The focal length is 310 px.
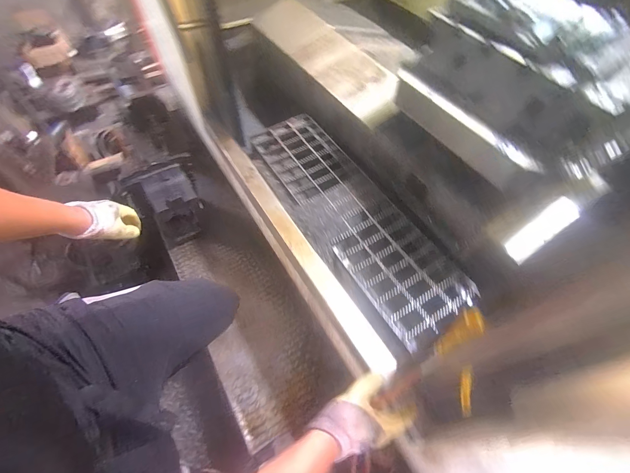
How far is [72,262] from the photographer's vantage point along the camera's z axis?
170.9cm

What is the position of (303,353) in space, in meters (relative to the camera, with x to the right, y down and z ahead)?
(-0.043, 0.446, 1.173)

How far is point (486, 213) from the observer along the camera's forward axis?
39.26 inches

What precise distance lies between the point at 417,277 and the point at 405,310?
0.409ft

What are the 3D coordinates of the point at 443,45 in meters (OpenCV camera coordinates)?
(0.423, -0.628, 1.016)

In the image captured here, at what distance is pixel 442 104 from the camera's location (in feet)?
3.05

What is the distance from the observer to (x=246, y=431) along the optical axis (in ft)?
3.43

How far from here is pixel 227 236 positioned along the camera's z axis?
4.708 ft

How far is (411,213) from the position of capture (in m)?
1.13

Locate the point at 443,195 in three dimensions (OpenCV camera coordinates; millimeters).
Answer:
(447, -145, 1074)

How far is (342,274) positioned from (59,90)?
2457 mm

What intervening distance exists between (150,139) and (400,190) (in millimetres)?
1373

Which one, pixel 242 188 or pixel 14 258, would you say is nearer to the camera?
pixel 242 188

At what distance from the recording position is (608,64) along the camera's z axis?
78.1cm

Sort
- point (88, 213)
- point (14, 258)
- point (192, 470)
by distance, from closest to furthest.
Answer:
point (88, 213), point (192, 470), point (14, 258)

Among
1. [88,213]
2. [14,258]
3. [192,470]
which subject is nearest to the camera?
[88,213]

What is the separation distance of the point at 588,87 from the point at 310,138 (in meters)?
0.96

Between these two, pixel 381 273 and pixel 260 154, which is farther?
pixel 260 154

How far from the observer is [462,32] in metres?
0.94

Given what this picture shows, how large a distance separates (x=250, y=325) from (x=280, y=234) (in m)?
0.46

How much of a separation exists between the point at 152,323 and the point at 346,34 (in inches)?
61.80

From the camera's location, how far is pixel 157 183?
1218 millimetres

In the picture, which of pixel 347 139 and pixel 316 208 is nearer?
pixel 316 208
